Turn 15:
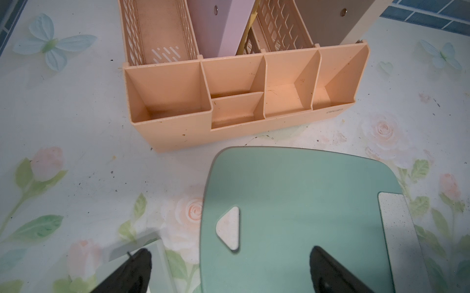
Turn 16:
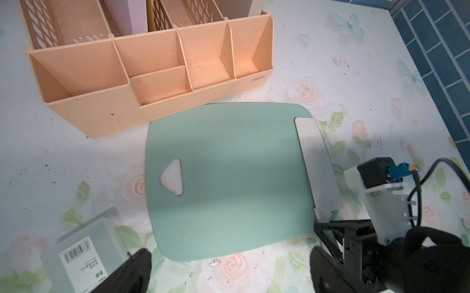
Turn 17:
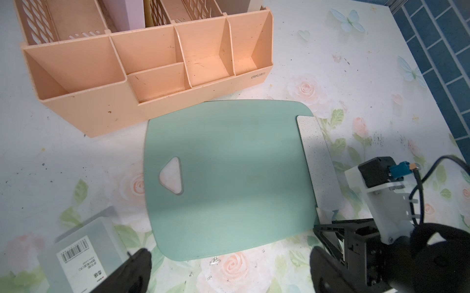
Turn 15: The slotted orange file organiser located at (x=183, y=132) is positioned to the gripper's left.
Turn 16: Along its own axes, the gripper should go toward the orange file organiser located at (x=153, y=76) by eleven centimetres to the left and seven centimetres up.
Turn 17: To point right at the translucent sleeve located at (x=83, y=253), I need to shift eighteen centimetres to the left and ten centimetres down.
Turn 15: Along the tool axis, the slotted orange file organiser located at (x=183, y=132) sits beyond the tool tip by thirteen centimetres.
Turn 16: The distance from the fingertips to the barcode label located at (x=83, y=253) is twenty-two centimetres.
